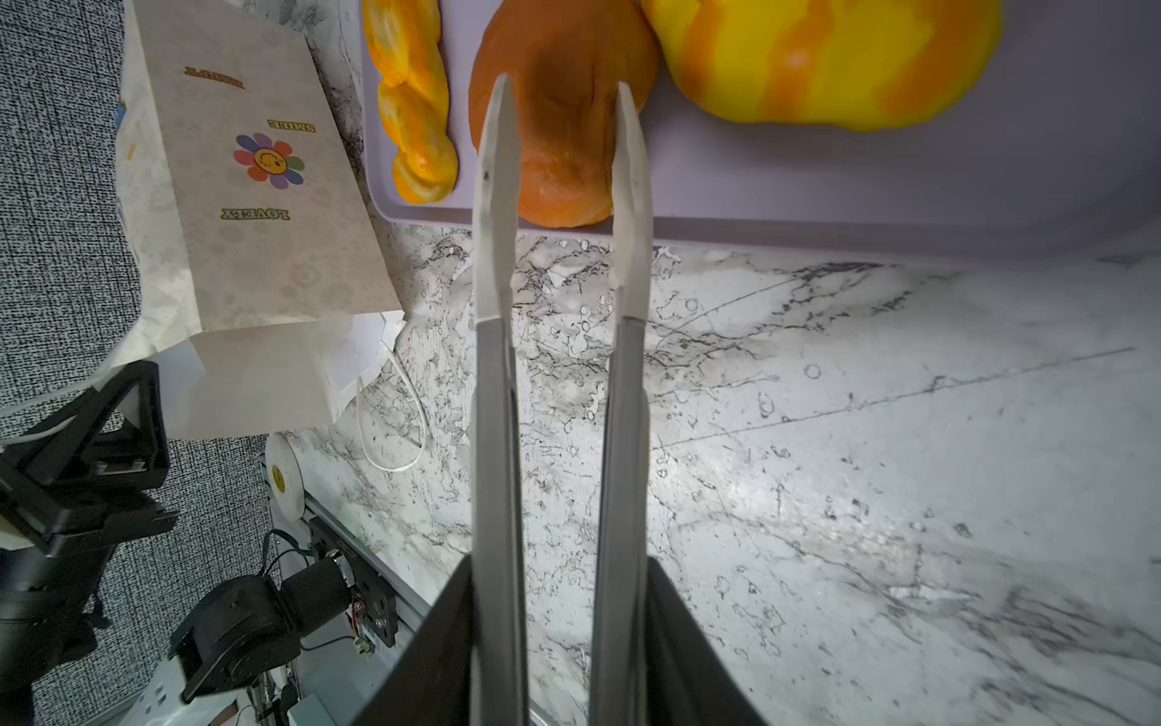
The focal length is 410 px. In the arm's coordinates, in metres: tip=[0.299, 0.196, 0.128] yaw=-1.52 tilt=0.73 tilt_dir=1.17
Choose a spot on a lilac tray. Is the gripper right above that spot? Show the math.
Lilac tray: pixel (1030, 175)
Going straight down, the gripper lands at: (719, 430)
Gap right in the image ≈ 0.083 m
Gap up in the image ≈ 0.091 m
Image right, in the arm's axes = (cos(yaw), sin(yaw)) = (cos(-1.52), sin(-1.52)) = (0.051, -0.999)
Image up, in the arm's axes = (-sin(yaw), cos(yaw)) = (0.999, 0.051)
Move = gap right × image right + gap up × image up = 0.083 × (0.051, -0.999) + 0.091 × (0.999, 0.051) = (0.095, -0.078) m
Goal = tip + move = (0.299, 0.196) + (0.095, -0.078) = (0.394, 0.118) m
Distance to move = √(0.095² + (-0.078)²) = 0.123 m
Lined up (within 0.02 m)? 0.123 ≥ 0.02, so no
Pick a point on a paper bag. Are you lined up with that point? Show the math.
Paper bag: pixel (268, 293)
Going straight down, the gripper lands at: (719, 430)
Gap right in the image ≈ -0.240 m
Gap up in the image ≈ 0.056 m
Image right, in the arm's axes = (cos(yaw), sin(yaw)) = (cos(-1.52), sin(-1.52)) = (0.051, -0.999)
Image up, in the arm's axes = (-sin(yaw), cos(yaw)) = (0.999, 0.051)
Move = gap right × image right + gap up × image up = -0.240 × (0.051, -0.999) + 0.056 × (0.999, 0.051) = (0.044, 0.243) m
Goal = tip + move = (0.299, 0.196) + (0.044, 0.243) = (0.343, 0.439) m
Distance to move = √(0.044² + 0.243²) = 0.247 m
Lined up (within 0.02 m)? 0.247 ≥ 0.02, so no
